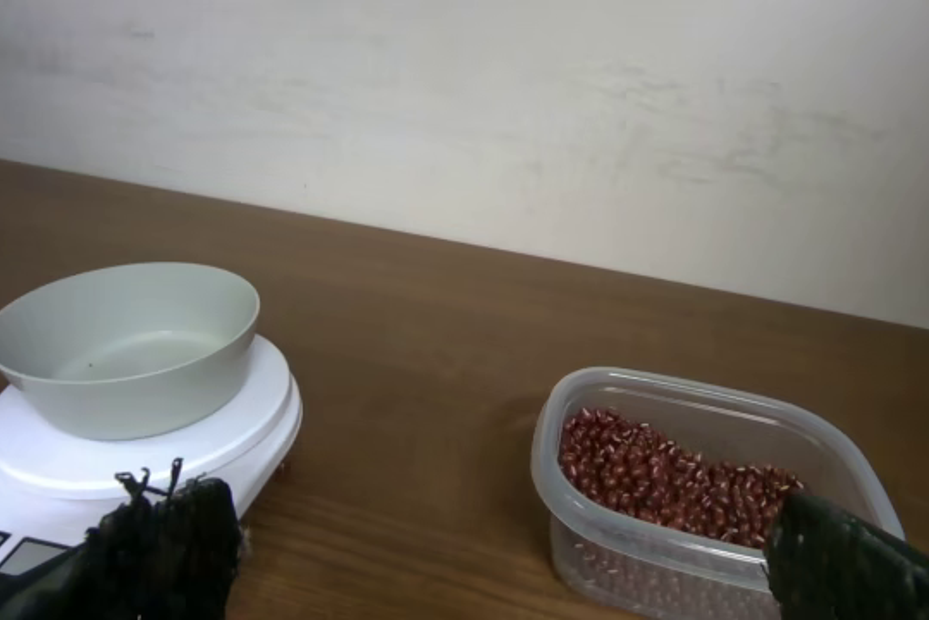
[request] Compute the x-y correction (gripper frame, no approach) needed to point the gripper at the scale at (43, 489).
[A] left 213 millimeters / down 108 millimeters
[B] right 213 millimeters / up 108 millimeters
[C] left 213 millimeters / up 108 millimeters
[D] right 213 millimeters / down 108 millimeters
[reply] [A] left 213 millimeters / down 108 millimeters
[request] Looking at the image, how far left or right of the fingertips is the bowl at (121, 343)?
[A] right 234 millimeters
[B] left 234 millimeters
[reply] [B] left 234 millimeters
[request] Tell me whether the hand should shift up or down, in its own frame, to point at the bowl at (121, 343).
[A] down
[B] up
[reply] [A] down
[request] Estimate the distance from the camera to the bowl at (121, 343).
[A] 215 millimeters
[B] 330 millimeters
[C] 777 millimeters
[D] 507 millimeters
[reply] [B] 330 millimeters
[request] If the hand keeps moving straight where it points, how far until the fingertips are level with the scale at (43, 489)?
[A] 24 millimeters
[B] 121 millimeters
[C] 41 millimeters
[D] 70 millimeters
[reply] [B] 121 millimeters
